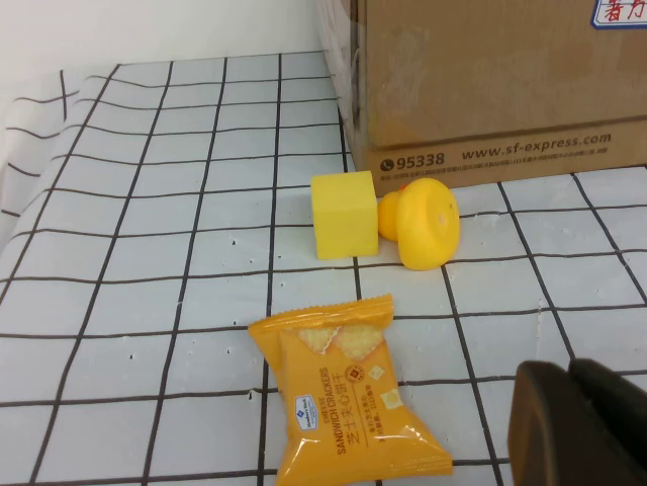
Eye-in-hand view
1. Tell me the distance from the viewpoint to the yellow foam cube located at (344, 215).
approximately 32.9 cm
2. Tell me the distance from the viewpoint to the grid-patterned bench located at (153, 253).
approximately 36.1 cm
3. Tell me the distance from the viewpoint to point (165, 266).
approximately 35.2 cm
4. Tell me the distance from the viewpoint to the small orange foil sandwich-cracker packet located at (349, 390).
approximately 25.0 cm
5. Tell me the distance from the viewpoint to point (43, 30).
approximately 52.6 cm
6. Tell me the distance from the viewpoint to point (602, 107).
approximately 36.1 cm
